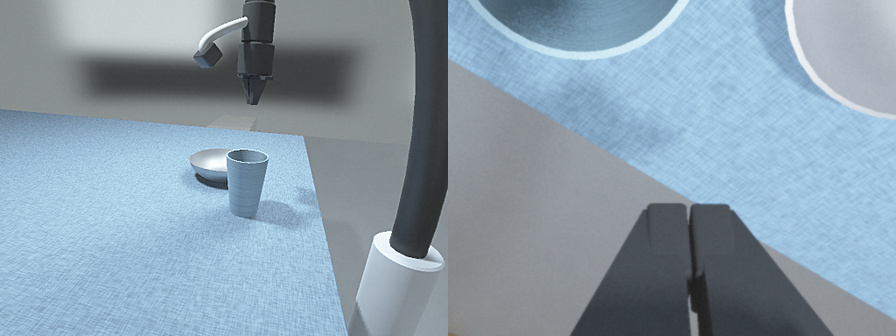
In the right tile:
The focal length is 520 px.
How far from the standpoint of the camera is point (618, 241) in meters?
1.895

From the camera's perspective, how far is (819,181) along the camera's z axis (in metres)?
0.392

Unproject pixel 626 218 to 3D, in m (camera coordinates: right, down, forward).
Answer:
(-0.157, 0.173, 1.802)

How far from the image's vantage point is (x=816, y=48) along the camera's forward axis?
272 millimetres

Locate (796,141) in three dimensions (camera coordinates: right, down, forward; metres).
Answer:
(0.084, -0.018, 0.363)

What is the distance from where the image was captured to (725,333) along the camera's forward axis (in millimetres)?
80

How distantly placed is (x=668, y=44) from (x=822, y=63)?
0.284 feet

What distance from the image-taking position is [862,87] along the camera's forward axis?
0.287 meters

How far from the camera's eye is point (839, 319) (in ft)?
7.594

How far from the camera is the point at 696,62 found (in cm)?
31.5

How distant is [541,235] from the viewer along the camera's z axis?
1.859 metres

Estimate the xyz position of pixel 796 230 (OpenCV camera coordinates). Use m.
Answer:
(0.100, 0.050, 0.432)

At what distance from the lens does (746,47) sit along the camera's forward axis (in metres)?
0.310
